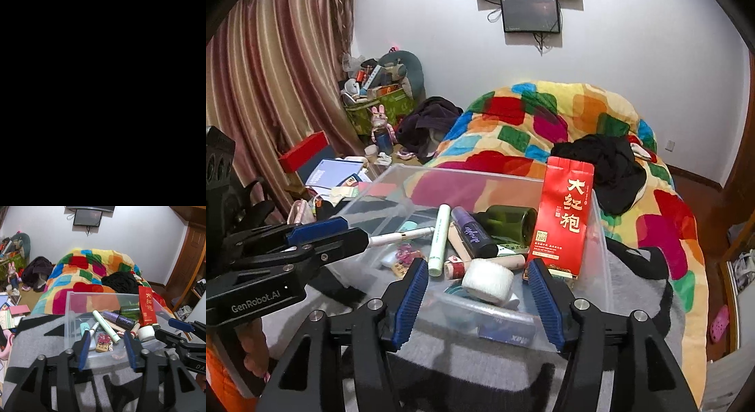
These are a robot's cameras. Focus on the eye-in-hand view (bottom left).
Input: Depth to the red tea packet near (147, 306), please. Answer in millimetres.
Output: The distance from the camera to the red tea packet near (147, 306) is 271 millimeters.
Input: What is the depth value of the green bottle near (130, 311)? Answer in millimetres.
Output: The scene depth at the green bottle near (130, 311) is 256 millimeters.
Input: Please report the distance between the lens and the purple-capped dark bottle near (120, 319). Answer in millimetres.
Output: Measured from the camera, the purple-capped dark bottle near (120, 319) is 235 millimeters away.
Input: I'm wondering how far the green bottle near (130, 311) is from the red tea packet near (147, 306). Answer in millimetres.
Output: The straight-line distance between the red tea packet near (147, 306) and the green bottle near (130, 311) is 64 millimeters.
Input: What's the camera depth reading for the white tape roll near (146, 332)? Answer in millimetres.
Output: The camera sees the white tape roll near (146, 332) at a depth of 184 millimeters.
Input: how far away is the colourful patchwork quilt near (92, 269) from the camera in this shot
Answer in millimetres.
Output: In this image, the depth of the colourful patchwork quilt near (92, 269) is roughly 703 millimeters.
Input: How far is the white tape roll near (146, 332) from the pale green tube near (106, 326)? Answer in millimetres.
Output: The vector from the white tape roll near (146, 332) to the pale green tube near (106, 326) has a length of 94 millimeters.
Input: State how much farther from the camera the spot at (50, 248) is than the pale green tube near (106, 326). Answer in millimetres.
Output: With the pale green tube near (106, 326) set to zero depth, the spot at (50, 248) sits at 981 millimeters.
